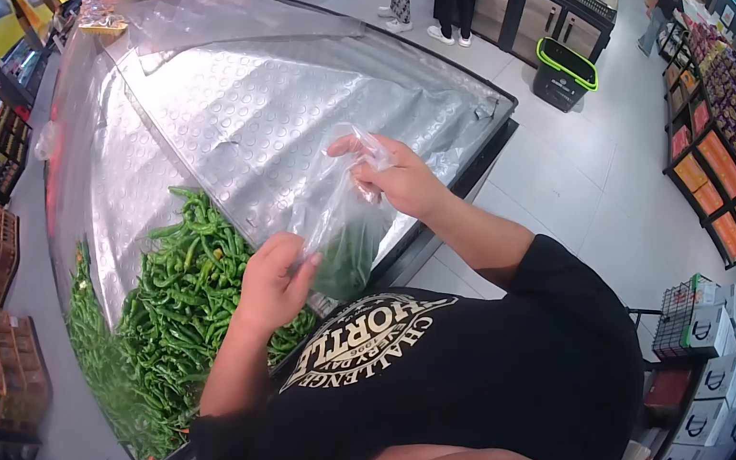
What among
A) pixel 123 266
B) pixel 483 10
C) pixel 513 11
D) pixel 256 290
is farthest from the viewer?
pixel 483 10

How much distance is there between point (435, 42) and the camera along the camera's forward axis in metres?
2.128

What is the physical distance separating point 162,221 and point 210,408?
395mm

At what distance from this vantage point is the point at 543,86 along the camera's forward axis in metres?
1.781

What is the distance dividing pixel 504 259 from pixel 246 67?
2.128ft

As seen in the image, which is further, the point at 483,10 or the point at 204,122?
the point at 483,10

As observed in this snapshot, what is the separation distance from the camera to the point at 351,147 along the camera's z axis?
1.041 feet

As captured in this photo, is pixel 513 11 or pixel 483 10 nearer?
pixel 513 11

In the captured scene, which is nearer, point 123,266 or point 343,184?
point 343,184

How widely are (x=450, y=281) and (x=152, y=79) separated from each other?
5.107 feet

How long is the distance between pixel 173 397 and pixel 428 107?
0.933m

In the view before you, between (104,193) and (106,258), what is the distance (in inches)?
5.71

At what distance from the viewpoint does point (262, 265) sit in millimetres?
329

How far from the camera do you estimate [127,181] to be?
475 millimetres

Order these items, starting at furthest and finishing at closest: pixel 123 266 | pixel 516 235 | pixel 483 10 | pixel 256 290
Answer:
pixel 483 10
pixel 123 266
pixel 516 235
pixel 256 290

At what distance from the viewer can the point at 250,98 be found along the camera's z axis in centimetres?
57.2

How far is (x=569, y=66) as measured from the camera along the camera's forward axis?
5.120ft

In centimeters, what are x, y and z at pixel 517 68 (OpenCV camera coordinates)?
(126.2, -129.8, 194.5)

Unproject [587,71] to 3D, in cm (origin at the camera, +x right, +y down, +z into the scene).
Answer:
(168.0, -112.3, 151.1)

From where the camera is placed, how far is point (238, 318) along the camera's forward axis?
13.40 inches

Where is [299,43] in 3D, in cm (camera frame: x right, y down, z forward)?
(-19.9, -55.0, 73.2)

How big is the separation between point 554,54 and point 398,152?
225.3 cm

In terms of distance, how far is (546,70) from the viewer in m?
1.584
